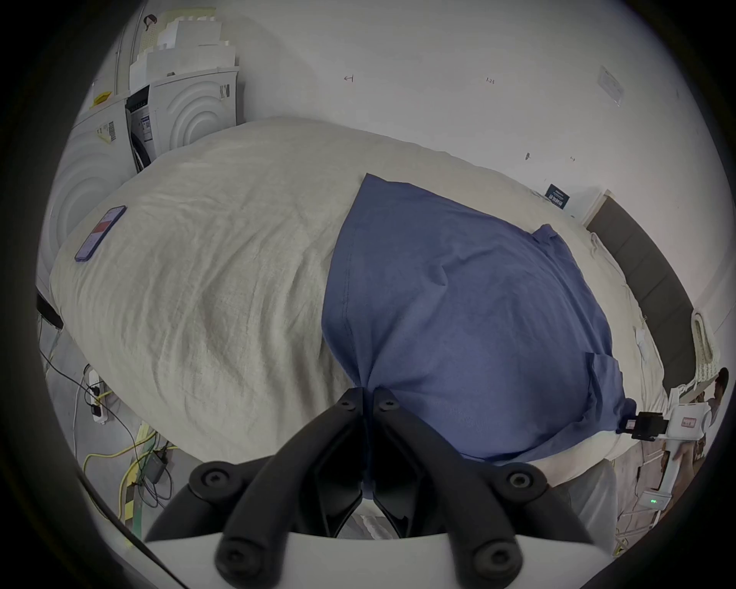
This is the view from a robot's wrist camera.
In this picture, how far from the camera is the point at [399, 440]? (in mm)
68 mm
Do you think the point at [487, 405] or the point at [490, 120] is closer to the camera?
The point at [487, 405]
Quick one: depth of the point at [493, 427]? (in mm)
171 mm
